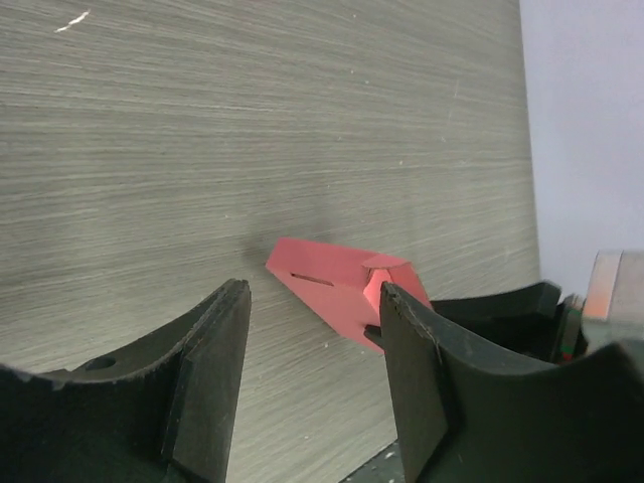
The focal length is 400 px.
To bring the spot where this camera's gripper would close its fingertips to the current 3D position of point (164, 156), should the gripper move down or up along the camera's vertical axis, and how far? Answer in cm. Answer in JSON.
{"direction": "up", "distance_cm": 7.6}

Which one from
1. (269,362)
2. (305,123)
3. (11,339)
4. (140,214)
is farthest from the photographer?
(305,123)

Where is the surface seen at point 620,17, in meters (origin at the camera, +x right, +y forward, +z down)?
(0.451, 0.594, -0.342)

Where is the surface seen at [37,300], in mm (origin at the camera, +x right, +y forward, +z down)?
(-155, 213, 31)

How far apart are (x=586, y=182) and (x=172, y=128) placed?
666 mm

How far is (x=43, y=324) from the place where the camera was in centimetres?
21.4

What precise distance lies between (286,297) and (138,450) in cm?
26.2

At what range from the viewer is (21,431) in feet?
0.134

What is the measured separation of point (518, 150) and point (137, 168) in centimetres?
59.7

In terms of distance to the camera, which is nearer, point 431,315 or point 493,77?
point 431,315

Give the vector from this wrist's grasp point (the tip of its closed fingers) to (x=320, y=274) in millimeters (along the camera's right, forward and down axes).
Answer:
(2, 101, 1)

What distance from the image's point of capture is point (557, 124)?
0.668 metres

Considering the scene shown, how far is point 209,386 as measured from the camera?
0.317 ft

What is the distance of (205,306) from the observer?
0.116 m

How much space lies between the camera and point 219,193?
287 millimetres

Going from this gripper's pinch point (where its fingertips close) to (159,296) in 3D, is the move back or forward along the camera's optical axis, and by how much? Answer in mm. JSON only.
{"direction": "forward", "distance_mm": 107}

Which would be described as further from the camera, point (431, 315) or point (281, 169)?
point (281, 169)

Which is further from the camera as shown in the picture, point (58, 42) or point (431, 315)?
point (58, 42)

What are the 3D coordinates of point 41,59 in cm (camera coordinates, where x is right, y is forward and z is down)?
(-15.6, 21.7, -10.2)

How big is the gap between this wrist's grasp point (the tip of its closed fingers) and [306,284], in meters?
0.121

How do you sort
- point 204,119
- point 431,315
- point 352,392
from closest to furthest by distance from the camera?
point 431,315 → point 204,119 → point 352,392

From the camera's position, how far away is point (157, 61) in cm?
25.9

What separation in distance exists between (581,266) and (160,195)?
2.302 ft

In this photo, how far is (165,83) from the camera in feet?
0.860

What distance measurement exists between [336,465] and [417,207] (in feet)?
0.902

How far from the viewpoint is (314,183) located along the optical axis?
0.347 metres

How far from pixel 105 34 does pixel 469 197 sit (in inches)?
17.38
